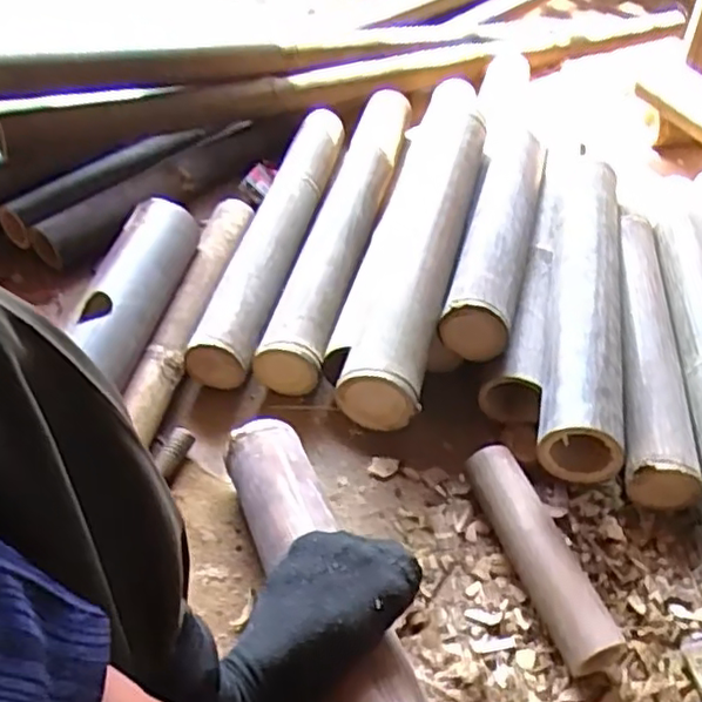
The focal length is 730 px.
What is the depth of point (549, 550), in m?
0.67
